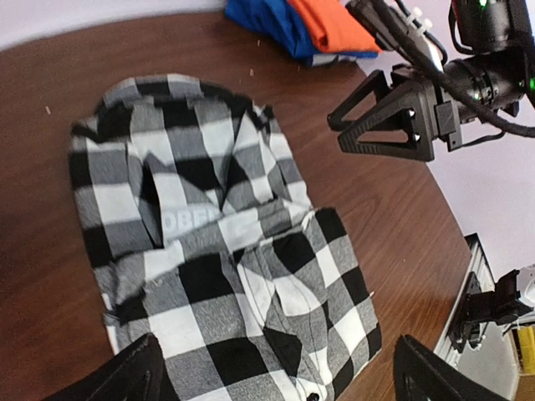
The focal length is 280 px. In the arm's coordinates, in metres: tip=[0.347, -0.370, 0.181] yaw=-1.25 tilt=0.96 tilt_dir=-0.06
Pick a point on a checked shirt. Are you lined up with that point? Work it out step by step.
Checked shirt: at (217, 242)
Going straight down, the gripper lands at: (192, 338)
Gap right in the picture ~ 0.012 m
Gap up in the picture ~ 0.084 m
Picture right, in the arm's axes = (cos(yaw), sin(yaw)) = (cos(-1.25), sin(-1.25)) = (0.315, -0.949)
Picture up, in the arm's axes = (-sin(yaw), cos(yaw)) = (0.949, 0.315)
Move = gap right * picture right + gap up * picture up = 0.012 * (0.315, -0.949) + 0.084 * (0.949, 0.315) = (0.083, 0.015) m
Target = tip + move = (0.347, -0.370) + (0.083, 0.015) = (0.430, -0.355) m
Length of the move = sqrt(0.083**2 + 0.015**2) = 0.084 m
Lined up (within 0.02 m)? 0.084 >= 0.02, so no
